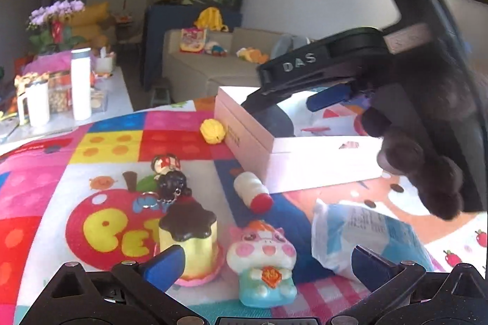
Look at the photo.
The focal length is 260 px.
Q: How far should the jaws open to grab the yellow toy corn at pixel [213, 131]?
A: 3.4 cm
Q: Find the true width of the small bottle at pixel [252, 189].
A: 2.6 cm
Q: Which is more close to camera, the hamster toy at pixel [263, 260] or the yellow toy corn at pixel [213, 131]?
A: The hamster toy
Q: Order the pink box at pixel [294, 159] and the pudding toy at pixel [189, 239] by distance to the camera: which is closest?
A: The pudding toy
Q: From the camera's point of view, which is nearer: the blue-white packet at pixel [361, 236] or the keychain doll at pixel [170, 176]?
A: The blue-white packet
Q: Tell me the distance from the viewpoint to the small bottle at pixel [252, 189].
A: 24.9 cm
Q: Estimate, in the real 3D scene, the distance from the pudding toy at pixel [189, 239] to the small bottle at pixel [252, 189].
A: 11.1 cm
